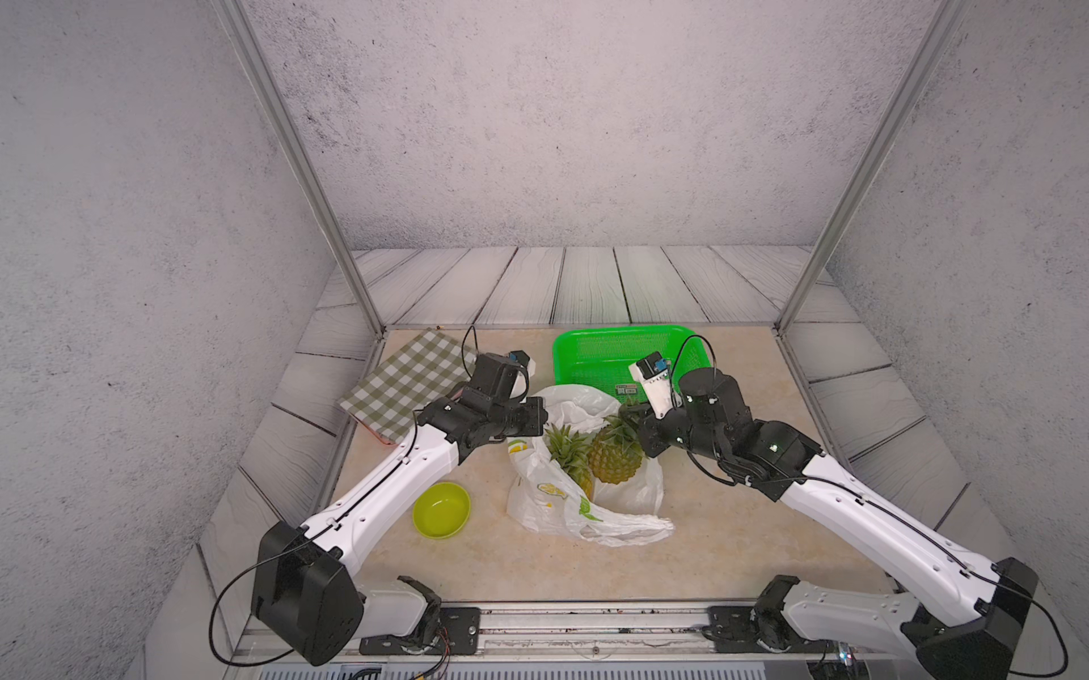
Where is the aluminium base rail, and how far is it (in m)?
(734, 628), 0.745 m
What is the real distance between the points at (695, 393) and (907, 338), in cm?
60.6
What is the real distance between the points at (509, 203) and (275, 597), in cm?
84.4
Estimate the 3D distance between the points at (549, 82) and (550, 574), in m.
0.932
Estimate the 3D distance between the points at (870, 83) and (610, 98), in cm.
49.0
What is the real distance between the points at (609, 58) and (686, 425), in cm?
67.0
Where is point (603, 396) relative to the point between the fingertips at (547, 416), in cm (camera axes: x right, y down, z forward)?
11.4, -3.2, 6.6
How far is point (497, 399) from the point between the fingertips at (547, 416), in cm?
19.6
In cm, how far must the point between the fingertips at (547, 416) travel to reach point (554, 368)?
22.8
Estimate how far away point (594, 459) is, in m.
0.786
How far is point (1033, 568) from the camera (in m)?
0.619
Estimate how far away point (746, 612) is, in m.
0.760
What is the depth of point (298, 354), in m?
0.900
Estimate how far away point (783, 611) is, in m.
0.628
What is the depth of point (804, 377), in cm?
117.6
